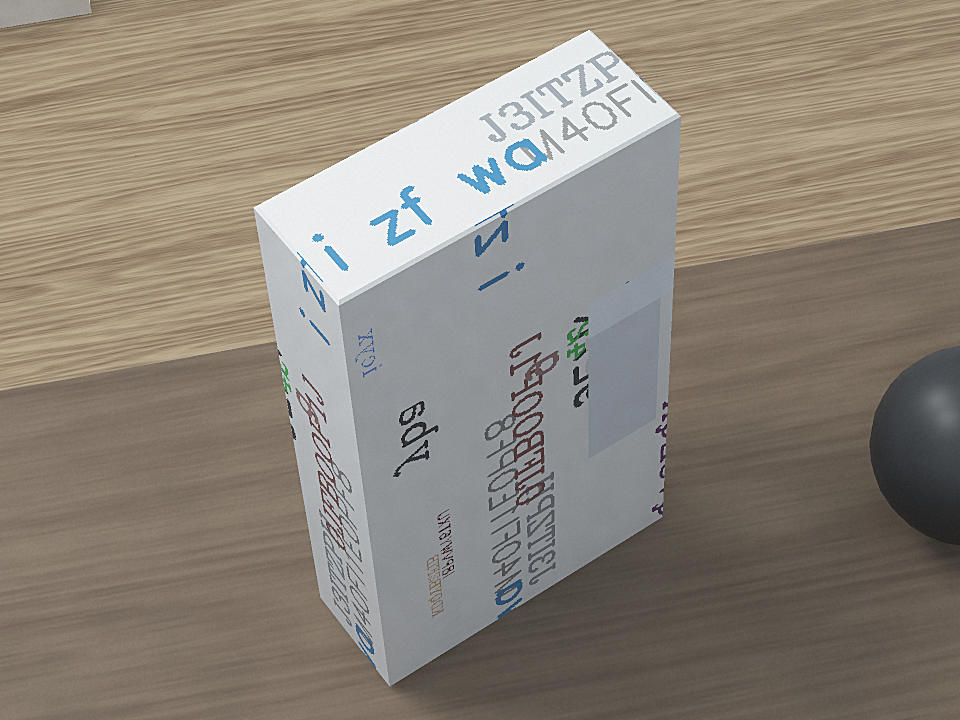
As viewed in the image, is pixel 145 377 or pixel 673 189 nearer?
pixel 673 189

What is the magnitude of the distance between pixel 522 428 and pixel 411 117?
143.0 centimetres

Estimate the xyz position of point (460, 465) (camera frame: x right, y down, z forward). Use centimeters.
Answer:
(-0.5, 2.7, 59.1)

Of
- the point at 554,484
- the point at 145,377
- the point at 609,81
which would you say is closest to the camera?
the point at 609,81

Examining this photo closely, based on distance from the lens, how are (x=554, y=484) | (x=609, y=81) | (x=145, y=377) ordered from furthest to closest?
(x=145, y=377) > (x=554, y=484) > (x=609, y=81)

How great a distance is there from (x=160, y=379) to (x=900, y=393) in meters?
0.227

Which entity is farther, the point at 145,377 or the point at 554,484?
the point at 145,377

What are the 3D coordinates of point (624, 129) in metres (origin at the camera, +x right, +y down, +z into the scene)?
(0.034, -0.054, 0.542)

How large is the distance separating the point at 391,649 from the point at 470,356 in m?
0.111

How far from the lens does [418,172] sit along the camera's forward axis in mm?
536

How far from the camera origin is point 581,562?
0.668 m

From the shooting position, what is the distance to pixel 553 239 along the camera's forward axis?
0.548 meters

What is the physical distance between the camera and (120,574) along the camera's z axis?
2.214 ft

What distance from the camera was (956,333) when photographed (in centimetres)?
71.8

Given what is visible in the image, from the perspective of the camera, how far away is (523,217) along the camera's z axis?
0.534m

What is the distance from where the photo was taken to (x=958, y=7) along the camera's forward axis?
206.5 centimetres

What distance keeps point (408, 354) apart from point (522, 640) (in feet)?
0.465

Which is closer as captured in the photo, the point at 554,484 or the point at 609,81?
the point at 609,81

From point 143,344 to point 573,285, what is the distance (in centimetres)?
133.2

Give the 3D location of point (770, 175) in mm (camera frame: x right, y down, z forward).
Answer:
(244, -155, 1952)

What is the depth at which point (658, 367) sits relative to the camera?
61.9cm

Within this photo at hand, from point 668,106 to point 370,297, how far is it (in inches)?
3.42

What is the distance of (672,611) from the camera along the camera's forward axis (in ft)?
2.167
